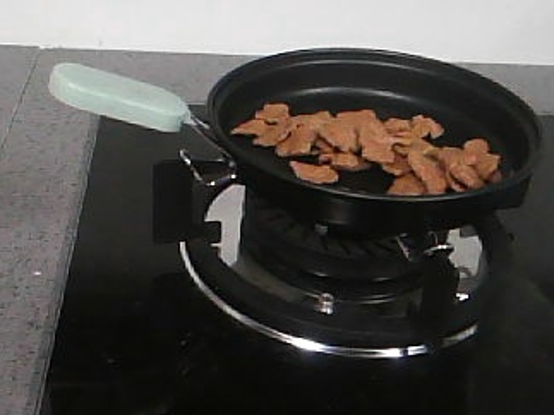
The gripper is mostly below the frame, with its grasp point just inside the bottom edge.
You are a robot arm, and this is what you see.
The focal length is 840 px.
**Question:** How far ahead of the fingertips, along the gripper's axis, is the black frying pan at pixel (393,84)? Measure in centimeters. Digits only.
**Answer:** 37.7

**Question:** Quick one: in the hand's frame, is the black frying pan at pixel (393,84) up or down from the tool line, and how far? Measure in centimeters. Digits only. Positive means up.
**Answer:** -5.3

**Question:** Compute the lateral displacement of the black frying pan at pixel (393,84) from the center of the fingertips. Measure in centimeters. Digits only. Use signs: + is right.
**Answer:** +11.5

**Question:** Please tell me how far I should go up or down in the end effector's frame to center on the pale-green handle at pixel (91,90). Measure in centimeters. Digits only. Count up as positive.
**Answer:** -2.4

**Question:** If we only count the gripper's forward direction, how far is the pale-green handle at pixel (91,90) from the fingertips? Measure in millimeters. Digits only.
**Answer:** 261

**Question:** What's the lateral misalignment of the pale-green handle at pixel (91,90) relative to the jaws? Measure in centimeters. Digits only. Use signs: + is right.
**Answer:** -4.6

